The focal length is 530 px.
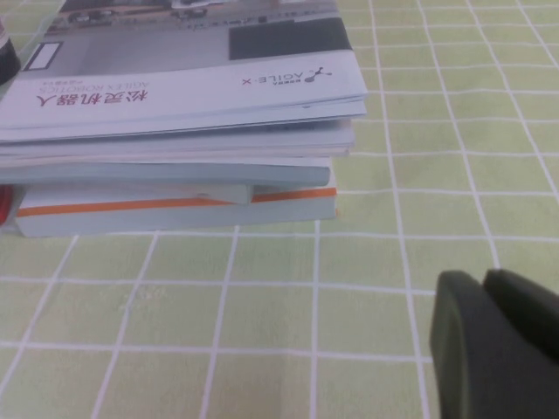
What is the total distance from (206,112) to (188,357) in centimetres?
13.2

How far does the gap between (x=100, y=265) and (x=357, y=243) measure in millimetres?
144

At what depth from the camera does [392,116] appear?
0.392 meters

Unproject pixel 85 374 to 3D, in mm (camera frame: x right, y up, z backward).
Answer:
(-86, -73, -246)

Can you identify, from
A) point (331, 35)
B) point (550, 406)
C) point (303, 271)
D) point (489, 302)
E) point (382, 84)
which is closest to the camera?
point (550, 406)

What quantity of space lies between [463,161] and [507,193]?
3.8 cm

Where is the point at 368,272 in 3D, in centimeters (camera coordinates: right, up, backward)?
(5.1, -3.1, -28.1)

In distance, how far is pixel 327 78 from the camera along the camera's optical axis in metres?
0.305

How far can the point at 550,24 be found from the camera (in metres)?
0.486

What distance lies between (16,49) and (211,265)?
0.360m

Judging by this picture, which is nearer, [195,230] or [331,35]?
[195,230]

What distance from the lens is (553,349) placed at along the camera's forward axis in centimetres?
8.8

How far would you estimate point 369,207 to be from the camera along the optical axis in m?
0.320

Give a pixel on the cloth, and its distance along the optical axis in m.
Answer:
(262, 314), 0.264 m

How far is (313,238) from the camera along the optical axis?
0.302 meters

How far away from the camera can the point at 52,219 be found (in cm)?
30.9

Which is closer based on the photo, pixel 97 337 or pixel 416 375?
pixel 416 375

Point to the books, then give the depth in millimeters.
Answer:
(175, 132), 285 millimeters

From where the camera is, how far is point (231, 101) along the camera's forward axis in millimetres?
298
